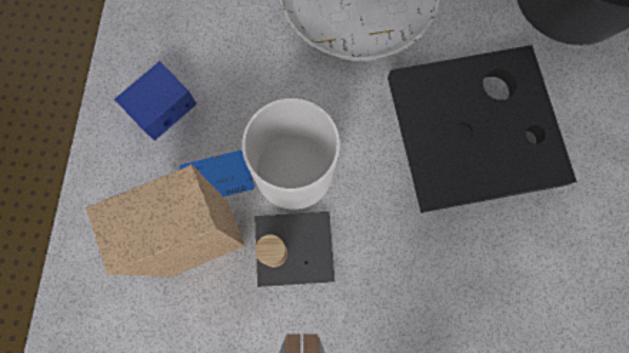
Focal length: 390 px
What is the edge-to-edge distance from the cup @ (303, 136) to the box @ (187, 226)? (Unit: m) 0.041
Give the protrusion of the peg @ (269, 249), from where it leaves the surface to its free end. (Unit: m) 0.052
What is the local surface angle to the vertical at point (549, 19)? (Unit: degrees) 11
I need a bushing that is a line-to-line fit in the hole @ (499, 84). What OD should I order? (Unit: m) 0.041
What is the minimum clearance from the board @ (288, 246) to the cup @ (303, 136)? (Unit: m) 0.006
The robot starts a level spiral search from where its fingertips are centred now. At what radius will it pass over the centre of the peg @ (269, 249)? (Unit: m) 0.073
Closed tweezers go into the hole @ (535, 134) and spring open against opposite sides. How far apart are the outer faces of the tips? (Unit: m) 0.024
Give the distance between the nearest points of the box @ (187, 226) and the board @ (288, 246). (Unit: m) 0.013
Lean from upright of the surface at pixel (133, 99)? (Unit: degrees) 90
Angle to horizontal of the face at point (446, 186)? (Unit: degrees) 0
